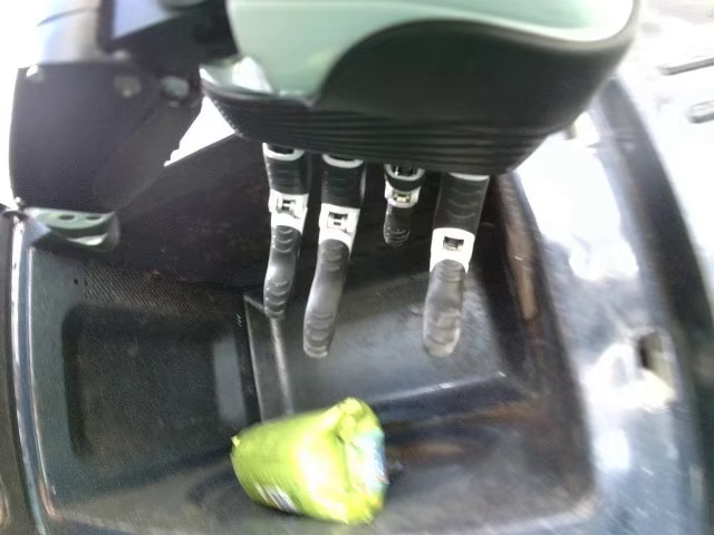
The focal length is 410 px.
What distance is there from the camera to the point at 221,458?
34.0 cm

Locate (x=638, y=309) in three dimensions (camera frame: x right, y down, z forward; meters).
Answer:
(0.094, 0.024, 0.124)

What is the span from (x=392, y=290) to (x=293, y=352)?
0.483 ft

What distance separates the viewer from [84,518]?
0.162 m

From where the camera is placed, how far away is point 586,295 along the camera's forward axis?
0.444 ft

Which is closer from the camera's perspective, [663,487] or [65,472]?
[663,487]

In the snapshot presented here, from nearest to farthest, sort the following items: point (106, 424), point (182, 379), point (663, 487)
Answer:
point (663, 487), point (106, 424), point (182, 379)

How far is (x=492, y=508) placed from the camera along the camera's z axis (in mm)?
132

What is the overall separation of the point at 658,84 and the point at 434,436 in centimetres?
30.8

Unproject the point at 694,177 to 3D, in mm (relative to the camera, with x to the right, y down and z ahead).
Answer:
(107, -21, 108)

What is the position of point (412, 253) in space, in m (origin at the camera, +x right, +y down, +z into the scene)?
(0.042, 0.014, 0.419)

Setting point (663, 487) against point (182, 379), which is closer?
point (663, 487)

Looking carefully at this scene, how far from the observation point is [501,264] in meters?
0.380

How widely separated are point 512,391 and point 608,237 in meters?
0.267

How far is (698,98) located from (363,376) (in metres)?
0.401

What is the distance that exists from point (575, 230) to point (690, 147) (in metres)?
0.052

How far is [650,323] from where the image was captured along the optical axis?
0.395 ft

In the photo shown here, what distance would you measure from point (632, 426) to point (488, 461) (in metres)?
0.103

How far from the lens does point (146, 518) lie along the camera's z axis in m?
0.168

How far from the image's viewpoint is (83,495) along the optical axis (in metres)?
0.192

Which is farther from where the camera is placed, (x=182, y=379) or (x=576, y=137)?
(x=182, y=379)

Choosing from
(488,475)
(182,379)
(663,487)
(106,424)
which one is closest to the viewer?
(663,487)

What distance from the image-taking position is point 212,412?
37.2 centimetres
